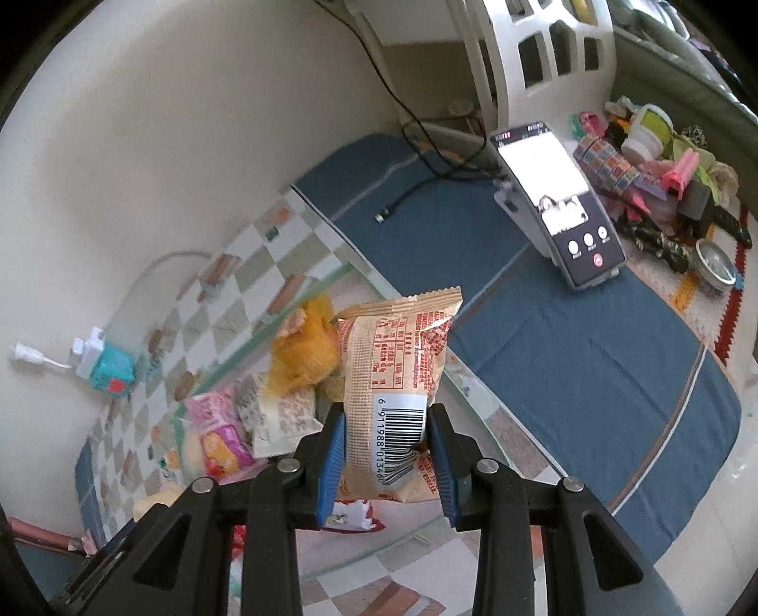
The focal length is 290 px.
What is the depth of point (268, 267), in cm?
36.7
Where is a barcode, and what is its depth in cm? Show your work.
Position in the image: (398, 426)
Edges: (373, 440), (420, 441)
Size in pixels = √((420 − 373)² + (441 − 440)²) = 47 px
Actual size ≈ 1.8 cm
Distance from the camera = focal length × actual size ÷ size in pixels = 290 × 1.8 ÷ 47 = 11.1 cm
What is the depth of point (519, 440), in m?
0.19
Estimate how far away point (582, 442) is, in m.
0.17
